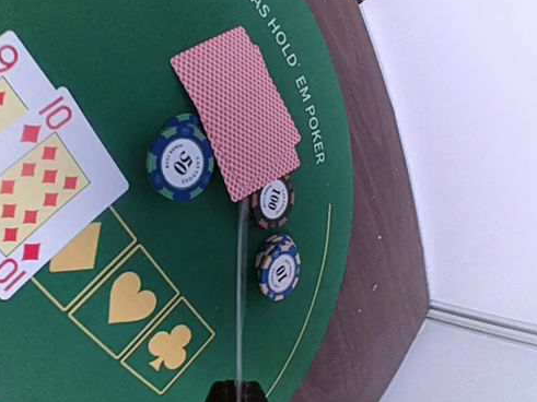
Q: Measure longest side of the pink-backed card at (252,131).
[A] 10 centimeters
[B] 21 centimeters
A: [A] 10 centimeters
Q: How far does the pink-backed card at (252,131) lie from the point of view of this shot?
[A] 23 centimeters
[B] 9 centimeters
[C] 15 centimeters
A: [A] 23 centimeters
